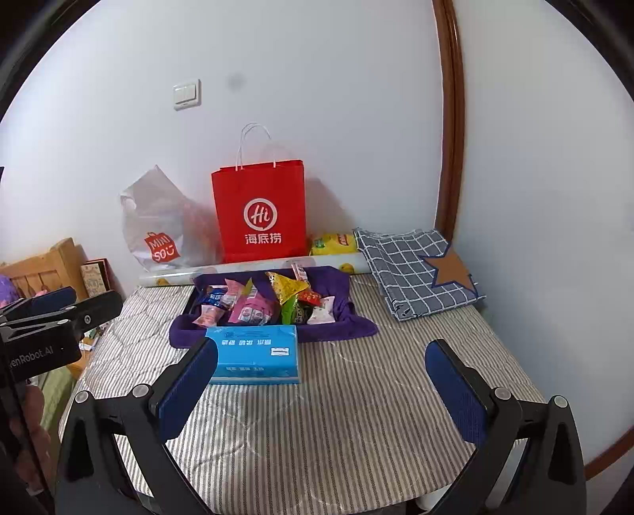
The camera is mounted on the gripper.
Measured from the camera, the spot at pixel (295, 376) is 0.34 meters away.
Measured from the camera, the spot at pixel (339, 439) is 0.27 meters away.
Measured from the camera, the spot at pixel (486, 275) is 0.58 meters away.
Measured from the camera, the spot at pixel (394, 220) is 0.76 meters away.
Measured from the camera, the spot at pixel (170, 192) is 0.50 meters away.
